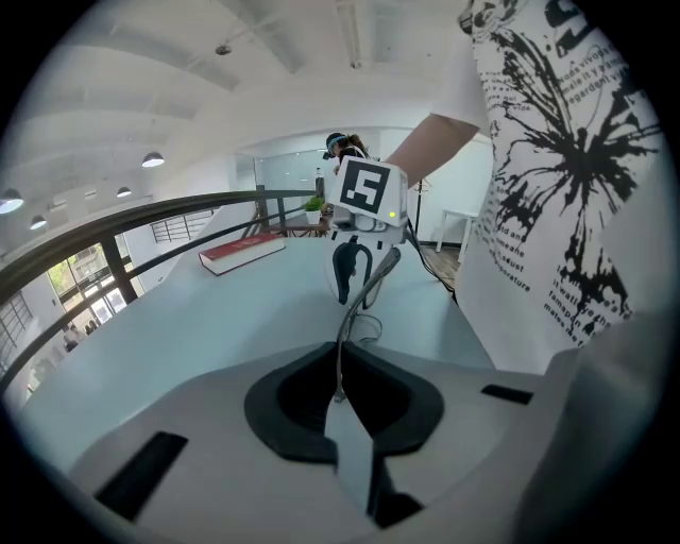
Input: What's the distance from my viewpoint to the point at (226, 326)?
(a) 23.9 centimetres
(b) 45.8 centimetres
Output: a
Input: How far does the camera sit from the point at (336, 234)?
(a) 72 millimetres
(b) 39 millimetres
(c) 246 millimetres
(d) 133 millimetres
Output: c
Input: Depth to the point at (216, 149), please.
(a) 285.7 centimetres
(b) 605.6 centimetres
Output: a
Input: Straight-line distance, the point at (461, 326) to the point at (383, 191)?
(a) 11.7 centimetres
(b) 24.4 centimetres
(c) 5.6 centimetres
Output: b
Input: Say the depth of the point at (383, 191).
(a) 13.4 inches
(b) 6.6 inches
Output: b
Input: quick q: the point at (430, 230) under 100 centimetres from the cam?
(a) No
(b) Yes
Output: a
